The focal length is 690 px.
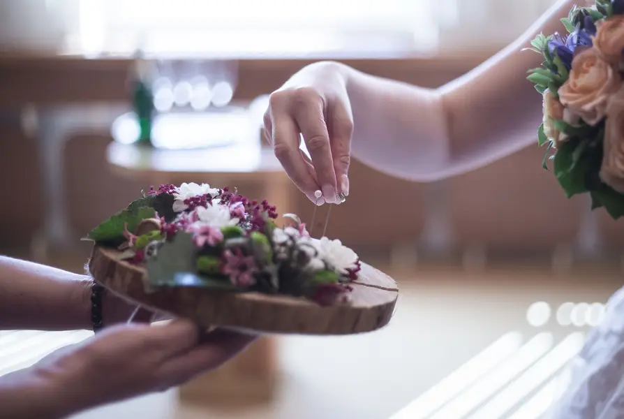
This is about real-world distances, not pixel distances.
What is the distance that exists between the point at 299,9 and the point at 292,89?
2758 millimetres

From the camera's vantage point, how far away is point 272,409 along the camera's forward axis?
2.16 m

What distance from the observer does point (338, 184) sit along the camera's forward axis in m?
0.86

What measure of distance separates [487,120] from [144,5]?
2.74m

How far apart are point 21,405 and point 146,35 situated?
10.5 feet

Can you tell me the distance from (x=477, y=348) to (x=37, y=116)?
2444 millimetres

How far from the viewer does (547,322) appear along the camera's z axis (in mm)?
2732

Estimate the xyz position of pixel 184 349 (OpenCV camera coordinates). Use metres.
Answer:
(-0.13, 0.14, 0.68)

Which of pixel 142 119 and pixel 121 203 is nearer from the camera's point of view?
pixel 142 119

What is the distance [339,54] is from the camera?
132 inches

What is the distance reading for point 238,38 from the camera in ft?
11.6

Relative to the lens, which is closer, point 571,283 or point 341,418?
point 341,418

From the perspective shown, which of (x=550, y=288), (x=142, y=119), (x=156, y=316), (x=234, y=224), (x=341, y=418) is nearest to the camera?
(x=234, y=224)

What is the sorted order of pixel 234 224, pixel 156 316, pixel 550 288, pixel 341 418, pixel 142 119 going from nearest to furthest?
pixel 234 224 → pixel 156 316 → pixel 341 418 → pixel 142 119 → pixel 550 288

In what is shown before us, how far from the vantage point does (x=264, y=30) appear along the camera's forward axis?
139 inches

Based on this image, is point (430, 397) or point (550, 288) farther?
point (550, 288)

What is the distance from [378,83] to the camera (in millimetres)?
1175

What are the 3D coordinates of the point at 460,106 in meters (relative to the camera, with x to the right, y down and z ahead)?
(0.27, -0.19, 1.25)

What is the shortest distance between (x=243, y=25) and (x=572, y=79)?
9.84ft

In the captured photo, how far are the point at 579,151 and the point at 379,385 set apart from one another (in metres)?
1.72

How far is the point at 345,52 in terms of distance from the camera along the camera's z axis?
341 cm

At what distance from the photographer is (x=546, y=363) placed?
2410mm

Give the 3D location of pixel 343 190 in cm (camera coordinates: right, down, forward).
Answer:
(4, -2, 86)
